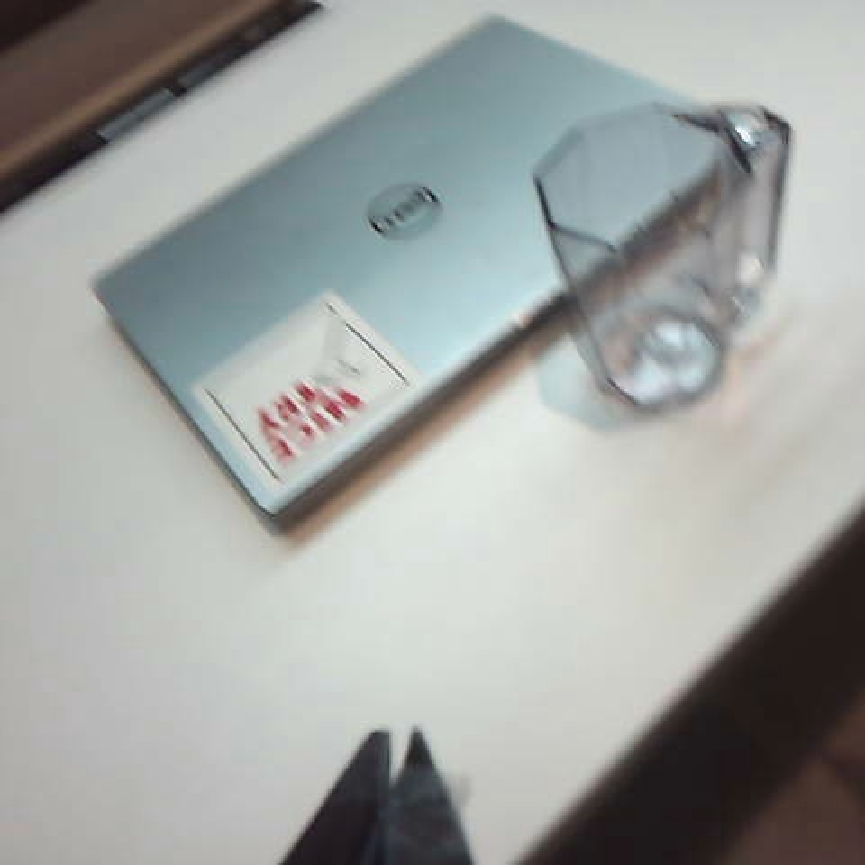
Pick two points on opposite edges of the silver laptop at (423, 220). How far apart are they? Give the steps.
Physical size ≈ 31.9 cm
Opposite edges: (182, 410), (616, 70)
Size in the image = sqrt((616 - 182)^2 + (410 - 70)^2) = 551 px
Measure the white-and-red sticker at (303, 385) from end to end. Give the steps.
Physical size ≈ 8.5 cm
Opposite edges: (235, 439), (372, 331)
Size in the image = sqrt((372 - 235)^2 + (439 - 331)^2) = 174 px
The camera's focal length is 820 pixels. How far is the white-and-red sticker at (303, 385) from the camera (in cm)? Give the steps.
Depth = focal length * physical size / size in the image = 820 * 8.5 / 174 = 40.1 cm
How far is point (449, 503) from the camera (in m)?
0.366
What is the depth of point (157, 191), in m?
0.566
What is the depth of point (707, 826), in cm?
91.5
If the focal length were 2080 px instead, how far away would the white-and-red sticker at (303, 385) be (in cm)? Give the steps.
Depth = focal length * physical size / size in the image = 2080 * 8.5 / 174 = 101.6 cm
